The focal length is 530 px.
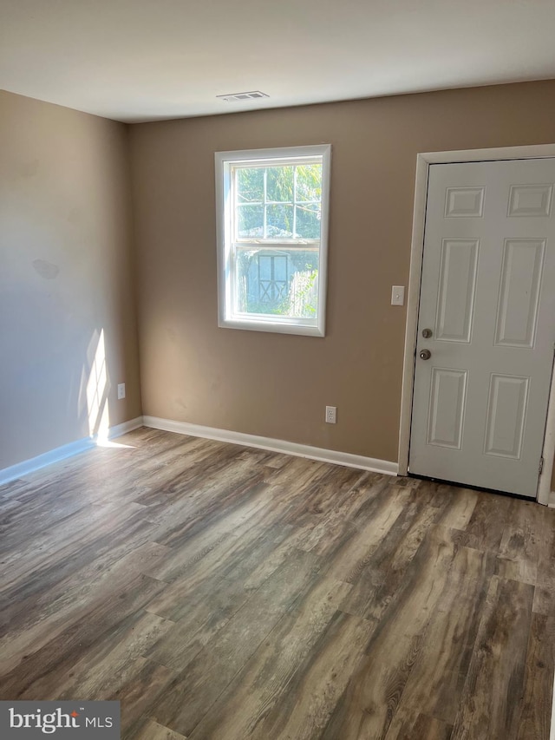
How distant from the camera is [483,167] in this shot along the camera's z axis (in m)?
3.12

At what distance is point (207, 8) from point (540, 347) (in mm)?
2493

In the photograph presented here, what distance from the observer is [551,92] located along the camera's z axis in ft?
9.47

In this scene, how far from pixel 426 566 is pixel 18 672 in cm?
185

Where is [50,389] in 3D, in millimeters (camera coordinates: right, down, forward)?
(-1619, 142, 3789)

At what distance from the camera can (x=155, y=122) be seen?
409cm

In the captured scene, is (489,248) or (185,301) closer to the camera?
(489,248)

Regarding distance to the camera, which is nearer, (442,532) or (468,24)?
(468,24)

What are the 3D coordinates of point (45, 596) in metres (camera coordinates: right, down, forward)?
(-1.05, 1.03, 2.41)

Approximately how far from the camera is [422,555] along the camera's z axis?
276 cm

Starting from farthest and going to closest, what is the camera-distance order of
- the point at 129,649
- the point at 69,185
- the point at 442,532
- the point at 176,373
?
the point at 176,373
the point at 69,185
the point at 442,532
the point at 129,649

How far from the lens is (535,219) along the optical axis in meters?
3.05

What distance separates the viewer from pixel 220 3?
1973 mm

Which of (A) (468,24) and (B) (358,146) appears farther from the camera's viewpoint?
(B) (358,146)

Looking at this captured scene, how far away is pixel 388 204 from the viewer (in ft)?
11.2

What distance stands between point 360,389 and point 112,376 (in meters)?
2.03

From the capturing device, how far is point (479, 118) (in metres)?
3.07

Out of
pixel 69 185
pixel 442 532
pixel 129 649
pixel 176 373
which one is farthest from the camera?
pixel 176 373

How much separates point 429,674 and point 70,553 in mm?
1814

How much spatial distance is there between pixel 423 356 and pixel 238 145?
6.56 ft

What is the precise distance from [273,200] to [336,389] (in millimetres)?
1459

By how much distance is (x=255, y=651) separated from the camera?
6.87 feet

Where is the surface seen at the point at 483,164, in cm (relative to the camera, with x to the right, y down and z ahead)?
(121, -121, 312)
